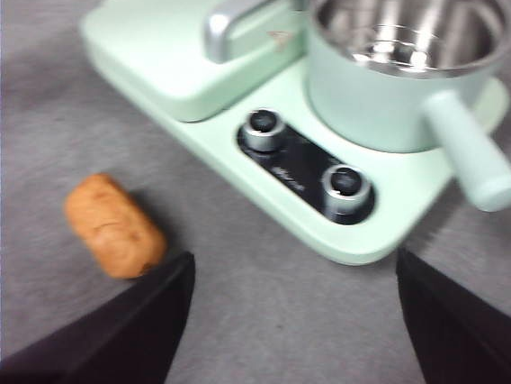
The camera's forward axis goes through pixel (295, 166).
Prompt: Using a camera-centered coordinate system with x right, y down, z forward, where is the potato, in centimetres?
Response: (-12.7, 5.4, 30.0)

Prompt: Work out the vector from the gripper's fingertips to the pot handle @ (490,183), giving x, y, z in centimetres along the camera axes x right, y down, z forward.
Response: (11.5, -2.0, 11.8)

